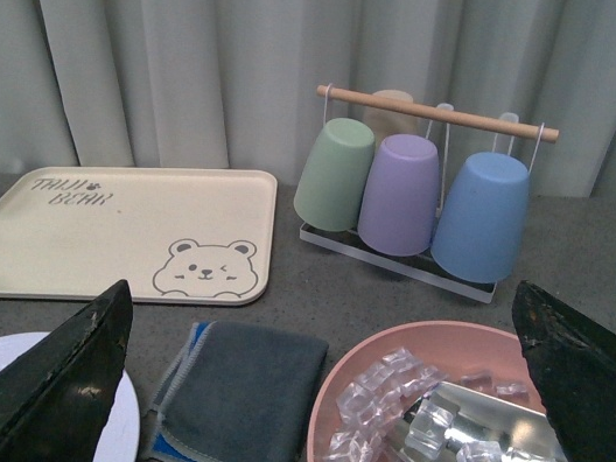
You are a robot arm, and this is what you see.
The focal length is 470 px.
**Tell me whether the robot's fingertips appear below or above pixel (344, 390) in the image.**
above

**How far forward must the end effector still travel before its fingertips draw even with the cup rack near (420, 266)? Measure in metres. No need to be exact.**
0.32

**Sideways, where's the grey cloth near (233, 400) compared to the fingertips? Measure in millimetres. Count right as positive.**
-41

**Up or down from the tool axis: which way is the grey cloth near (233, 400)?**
down

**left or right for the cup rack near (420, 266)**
right

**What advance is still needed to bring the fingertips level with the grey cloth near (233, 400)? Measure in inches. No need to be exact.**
6

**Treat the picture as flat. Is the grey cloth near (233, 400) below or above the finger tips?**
below

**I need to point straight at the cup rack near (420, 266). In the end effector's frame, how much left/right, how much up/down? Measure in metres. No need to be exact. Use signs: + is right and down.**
[0.15, 0.26]

